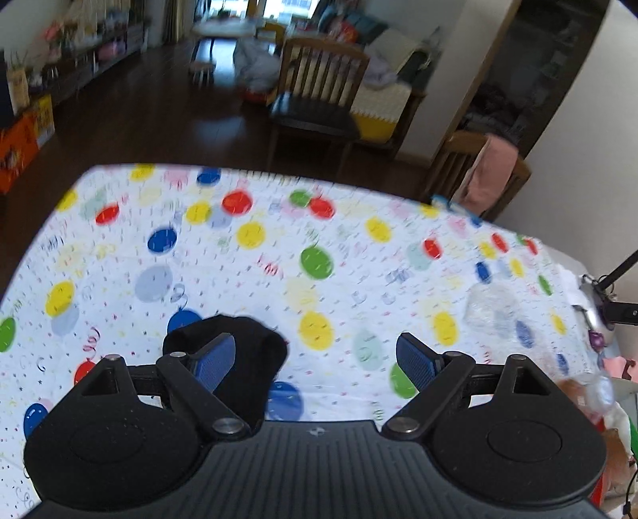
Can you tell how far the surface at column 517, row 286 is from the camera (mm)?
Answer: 453 millimetres
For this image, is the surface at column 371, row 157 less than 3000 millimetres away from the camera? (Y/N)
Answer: Y
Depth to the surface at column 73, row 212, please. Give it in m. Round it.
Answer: 0.32 metres
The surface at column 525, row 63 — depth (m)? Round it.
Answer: 2.10 metres
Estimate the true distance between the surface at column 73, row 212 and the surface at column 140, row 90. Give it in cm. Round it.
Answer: 251 centimetres
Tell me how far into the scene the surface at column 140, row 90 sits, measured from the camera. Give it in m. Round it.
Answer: 1.97 metres
